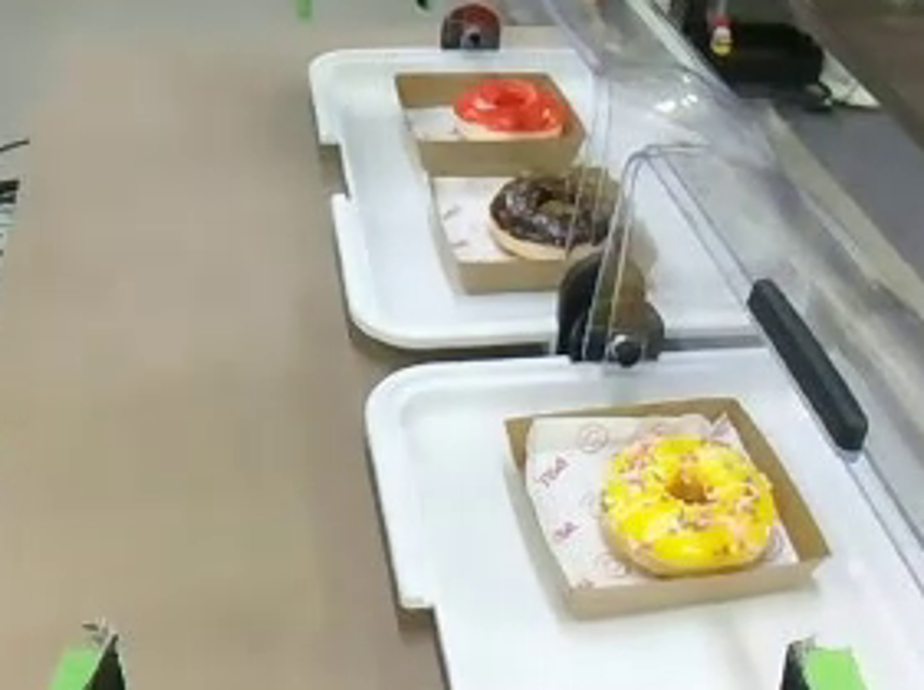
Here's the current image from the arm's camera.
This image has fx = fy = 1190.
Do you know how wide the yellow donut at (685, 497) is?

The yellow donut at (685, 497) is approximately 3.6 in in width.

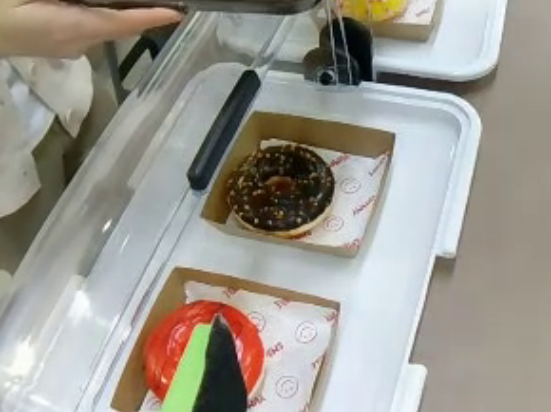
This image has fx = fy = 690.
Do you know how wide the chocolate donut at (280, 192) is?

The chocolate donut at (280, 192) is approximately 3.6 in in width.

